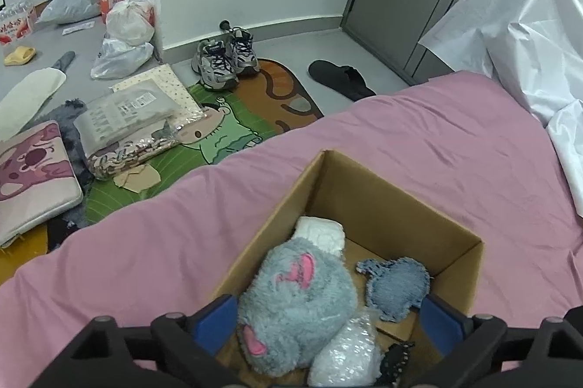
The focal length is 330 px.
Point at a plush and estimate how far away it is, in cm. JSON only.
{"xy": [301, 297], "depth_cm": 21.1}
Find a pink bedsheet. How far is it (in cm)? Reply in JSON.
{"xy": [454, 140], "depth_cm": 43.7}
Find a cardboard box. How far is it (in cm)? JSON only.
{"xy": [385, 222], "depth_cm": 27.4}
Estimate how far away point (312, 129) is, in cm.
38.5
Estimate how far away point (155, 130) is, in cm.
79.7
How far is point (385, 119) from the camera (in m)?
0.418
